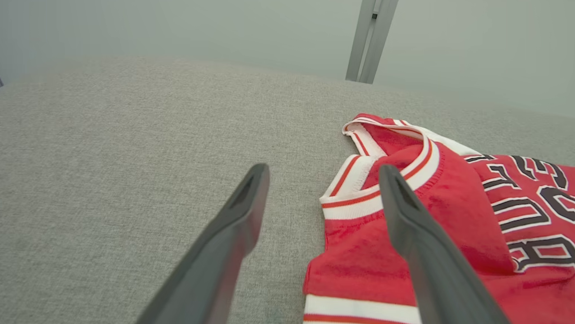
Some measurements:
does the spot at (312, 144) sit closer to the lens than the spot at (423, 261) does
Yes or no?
No.

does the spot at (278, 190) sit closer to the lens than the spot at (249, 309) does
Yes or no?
No.

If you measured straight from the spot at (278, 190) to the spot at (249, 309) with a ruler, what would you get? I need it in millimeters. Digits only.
89

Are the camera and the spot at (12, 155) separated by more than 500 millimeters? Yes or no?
No.

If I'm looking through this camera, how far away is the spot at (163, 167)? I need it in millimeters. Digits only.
234

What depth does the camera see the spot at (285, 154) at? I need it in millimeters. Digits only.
256

